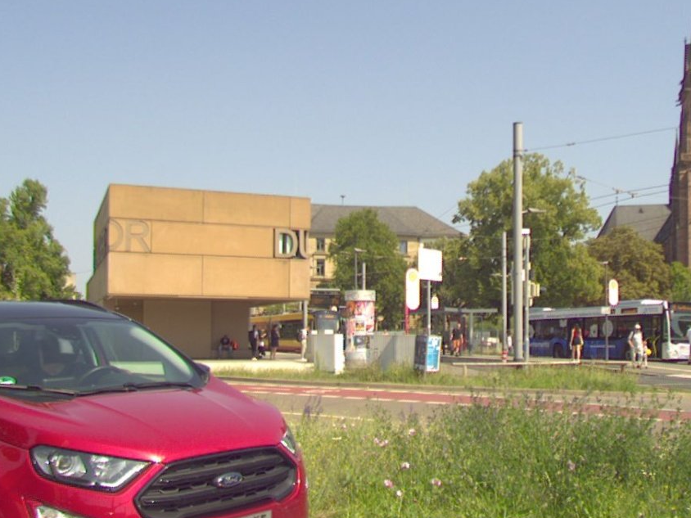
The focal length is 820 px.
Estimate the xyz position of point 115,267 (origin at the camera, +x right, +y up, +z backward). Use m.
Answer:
(-9.92, -0.36, -35.41)

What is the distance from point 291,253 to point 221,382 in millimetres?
33551

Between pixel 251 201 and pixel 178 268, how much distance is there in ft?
14.6

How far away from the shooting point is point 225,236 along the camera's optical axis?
37164mm

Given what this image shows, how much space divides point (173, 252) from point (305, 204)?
6.53 metres

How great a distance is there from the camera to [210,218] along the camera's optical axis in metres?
37.0

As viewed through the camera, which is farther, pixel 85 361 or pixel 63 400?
pixel 85 361

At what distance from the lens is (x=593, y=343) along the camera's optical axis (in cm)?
4123

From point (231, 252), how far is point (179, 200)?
3.18 m

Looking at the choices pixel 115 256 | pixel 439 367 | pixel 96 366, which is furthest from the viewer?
pixel 115 256

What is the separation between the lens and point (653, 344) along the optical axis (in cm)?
3807

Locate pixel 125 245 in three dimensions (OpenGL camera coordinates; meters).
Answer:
(-9.52, 0.52, -35.69)

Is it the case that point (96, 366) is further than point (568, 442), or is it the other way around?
point (568, 442)

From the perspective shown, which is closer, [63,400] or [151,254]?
[63,400]

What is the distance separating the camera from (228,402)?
4441mm

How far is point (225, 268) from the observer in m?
37.0

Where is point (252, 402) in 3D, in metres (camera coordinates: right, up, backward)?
(-0.50, -0.74, -4.30)

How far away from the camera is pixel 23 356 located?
21.1 ft

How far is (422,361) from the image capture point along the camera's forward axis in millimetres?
20416

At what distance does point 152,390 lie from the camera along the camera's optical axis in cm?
411

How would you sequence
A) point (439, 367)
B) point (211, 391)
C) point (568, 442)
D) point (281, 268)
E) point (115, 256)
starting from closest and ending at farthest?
point (211, 391), point (568, 442), point (439, 367), point (115, 256), point (281, 268)

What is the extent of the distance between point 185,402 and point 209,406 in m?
0.17

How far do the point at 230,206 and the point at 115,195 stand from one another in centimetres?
501
